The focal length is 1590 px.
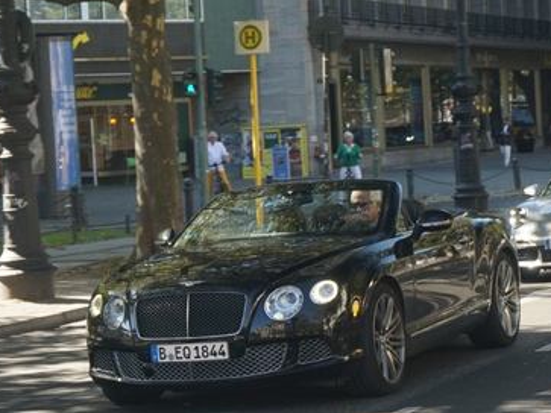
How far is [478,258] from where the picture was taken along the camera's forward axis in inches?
463

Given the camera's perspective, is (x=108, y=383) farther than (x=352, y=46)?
No

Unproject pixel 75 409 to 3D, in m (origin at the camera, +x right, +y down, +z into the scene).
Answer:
(-1.29, 1.31, 10.21)

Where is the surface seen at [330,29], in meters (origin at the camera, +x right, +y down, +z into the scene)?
(0.76, -2.47, 22.20)

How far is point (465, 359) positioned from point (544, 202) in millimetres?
6072

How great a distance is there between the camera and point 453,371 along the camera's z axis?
1087 cm

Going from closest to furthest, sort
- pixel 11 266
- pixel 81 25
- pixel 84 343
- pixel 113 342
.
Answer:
pixel 113 342 → pixel 84 343 → pixel 11 266 → pixel 81 25

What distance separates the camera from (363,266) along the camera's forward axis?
9.71 meters

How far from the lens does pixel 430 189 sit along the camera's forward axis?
40736mm

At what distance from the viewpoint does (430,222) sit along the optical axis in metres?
10.8

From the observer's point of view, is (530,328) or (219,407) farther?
(530,328)

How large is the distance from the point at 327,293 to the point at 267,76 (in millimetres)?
46278

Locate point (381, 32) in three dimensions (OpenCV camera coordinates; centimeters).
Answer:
(383, -627, 5744)

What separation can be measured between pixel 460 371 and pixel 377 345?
4.47 ft

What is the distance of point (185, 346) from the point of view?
30.5 ft

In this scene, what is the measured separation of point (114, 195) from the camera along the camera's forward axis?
45.8 meters

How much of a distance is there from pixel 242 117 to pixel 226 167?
229cm

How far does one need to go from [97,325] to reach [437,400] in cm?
214

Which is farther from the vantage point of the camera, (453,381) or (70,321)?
(70,321)

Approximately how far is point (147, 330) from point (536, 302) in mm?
6356

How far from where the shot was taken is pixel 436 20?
61806mm

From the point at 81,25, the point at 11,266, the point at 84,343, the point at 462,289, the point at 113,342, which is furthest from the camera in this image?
the point at 81,25

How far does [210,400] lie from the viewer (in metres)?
10.2
